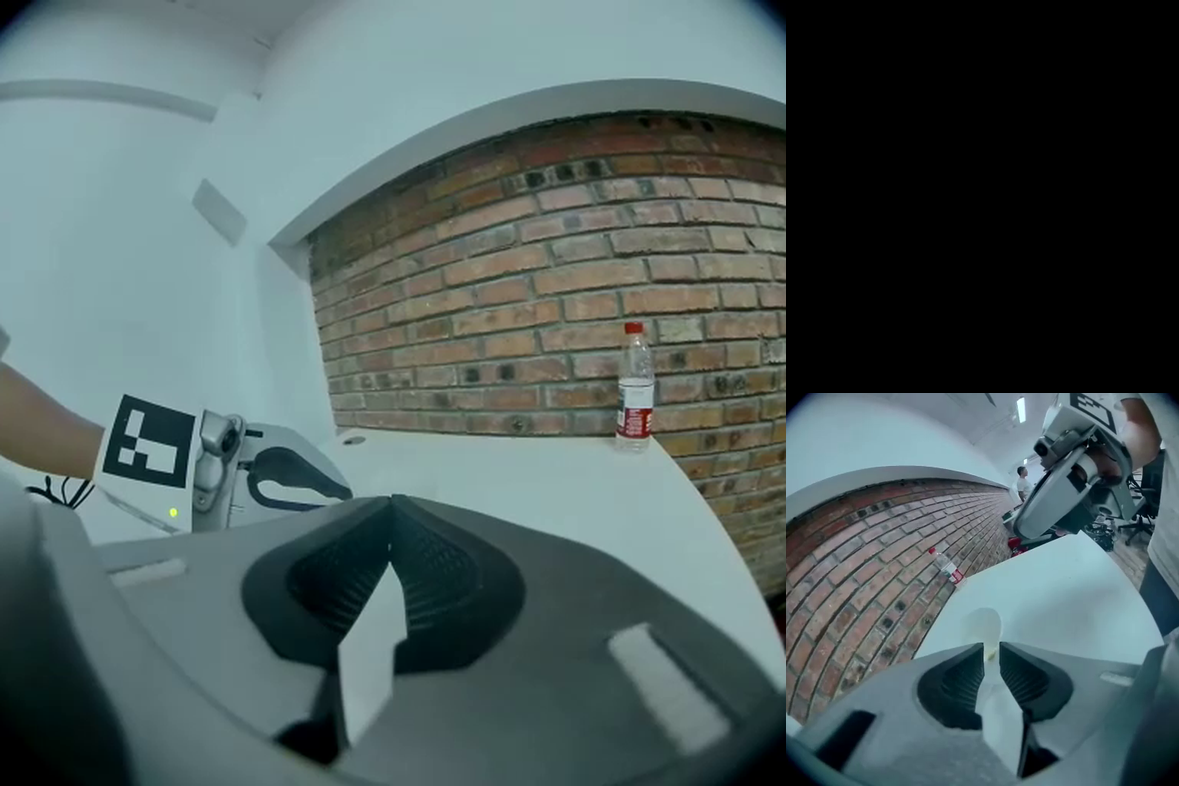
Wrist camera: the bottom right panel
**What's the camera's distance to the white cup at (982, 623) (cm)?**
roughly 29.9 cm

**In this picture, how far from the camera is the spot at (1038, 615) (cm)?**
roughly 22.0 cm

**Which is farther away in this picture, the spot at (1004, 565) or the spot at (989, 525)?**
the spot at (989, 525)

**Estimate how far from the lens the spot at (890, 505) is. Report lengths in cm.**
roughly 39.8 cm

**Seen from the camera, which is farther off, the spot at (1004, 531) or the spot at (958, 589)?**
the spot at (1004, 531)

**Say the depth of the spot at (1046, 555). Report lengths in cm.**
roughly 33.2 cm

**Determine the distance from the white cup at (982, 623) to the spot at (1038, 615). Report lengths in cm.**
roughly 14.5 cm

